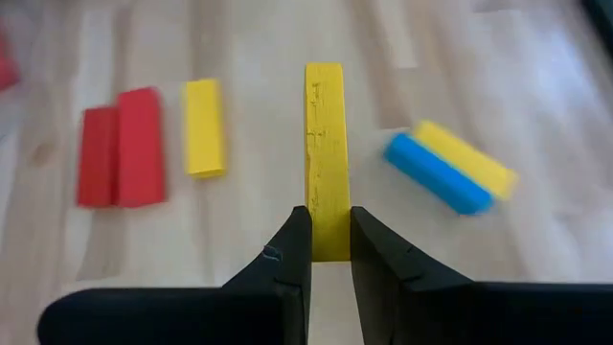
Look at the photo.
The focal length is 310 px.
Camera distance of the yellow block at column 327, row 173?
11.0 cm
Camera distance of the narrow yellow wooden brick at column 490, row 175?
21.5 cm
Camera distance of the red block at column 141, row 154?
22.3 cm
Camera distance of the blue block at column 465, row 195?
20.7 cm
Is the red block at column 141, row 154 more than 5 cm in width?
Nope
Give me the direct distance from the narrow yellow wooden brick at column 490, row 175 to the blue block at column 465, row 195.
2.7 cm
